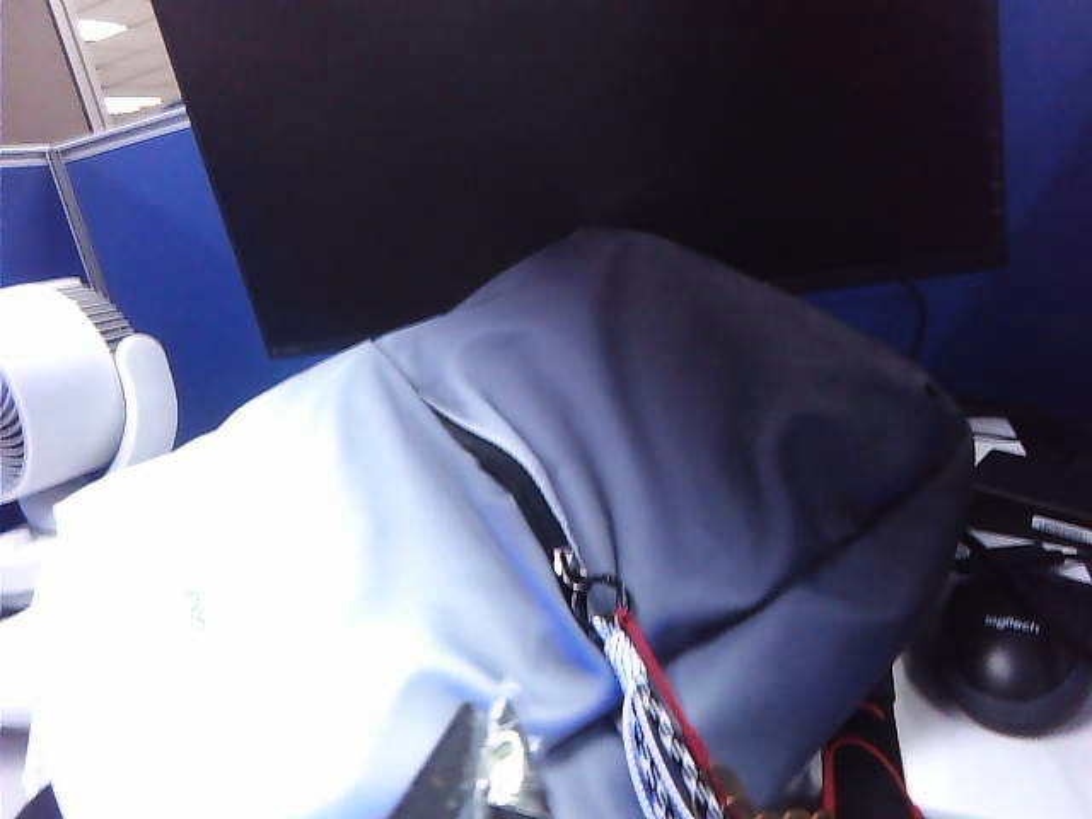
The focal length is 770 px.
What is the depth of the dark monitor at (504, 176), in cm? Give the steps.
Real size ≈ 62.6 cm
Edge pixels: (212, 176), (1002, 176)
Apparent size = 1002 - 212 = 790 px
Depth = focal length * real size / apparent size = 770 * 62.6 / 790 = 61.0 cm
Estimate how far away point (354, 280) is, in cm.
69.2
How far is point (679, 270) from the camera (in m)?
0.436
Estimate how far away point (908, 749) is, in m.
0.310
